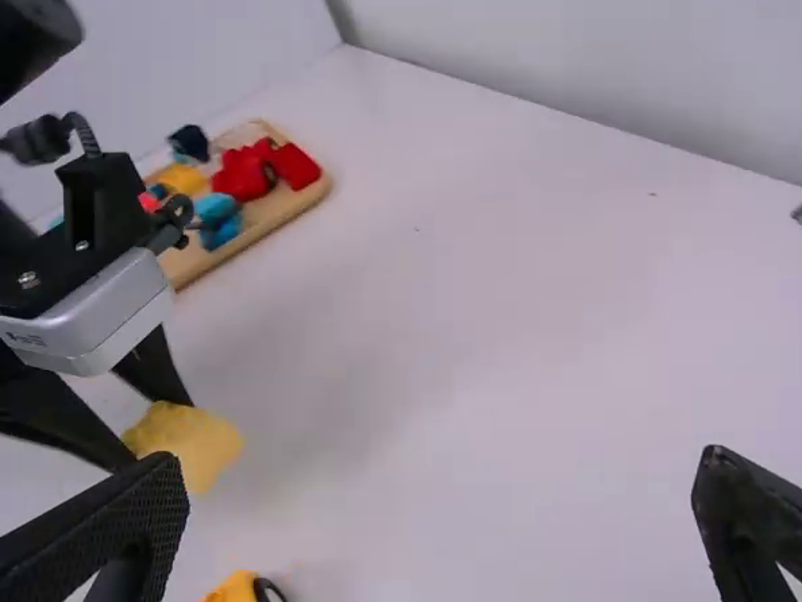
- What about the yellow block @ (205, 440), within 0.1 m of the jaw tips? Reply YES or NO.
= NO
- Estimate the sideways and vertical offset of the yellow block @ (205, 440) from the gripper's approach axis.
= left: 0.108 m and down: 0.100 m
